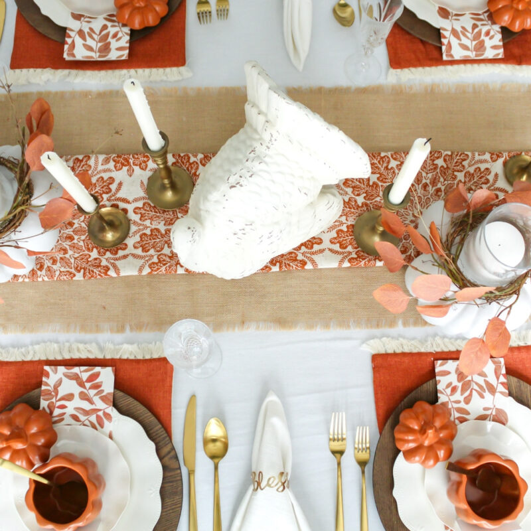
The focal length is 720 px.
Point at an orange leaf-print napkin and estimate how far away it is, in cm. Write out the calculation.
Location: (79, 395)
Opposite edges: (42, 382), (112, 408)
Size in the image = √((112 − 42)² + (408 − 382)²) = 75 px
Real size ≈ 10.9 cm
Depth = focal length × real size / size in the image = 720 × 10.9 / 75 = 104.6 cm
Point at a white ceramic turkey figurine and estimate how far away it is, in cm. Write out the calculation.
Location: (267, 185)
Opposite edges: (199, 271), (318, 117)
Size in the image = √((318 − 199)² + (271 − 117)²) = 195 px
Real size ≈ 25.2 cm
Depth = focal length × real size / size in the image = 720 × 25.2 / 195 = 93.0 cm
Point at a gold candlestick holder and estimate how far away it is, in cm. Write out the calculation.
Location: (167, 180)
Opposite edges: (159, 131), (176, 208)
Size in the image = √((176 − 159)² + (208 − 131)²) = 79 px
Real size ≈ 12.2 cm
Depth = focal length × real size / size in the image = 720 × 12.2 / 79 = 111.2 cm
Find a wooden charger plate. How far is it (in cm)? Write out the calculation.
Location: (431, 30)
Opposite edges: (396, 22), (514, 36)
Size in the image = √((514 − 396)² + (36 − 22)²) = 119 px
Real size ≈ 19.7 cm
Depth = focal length × real size / size in the image = 720 × 19.7 / 119 = 119.2 cm
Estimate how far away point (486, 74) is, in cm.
118.5
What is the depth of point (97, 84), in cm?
118.0
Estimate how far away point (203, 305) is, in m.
1.106
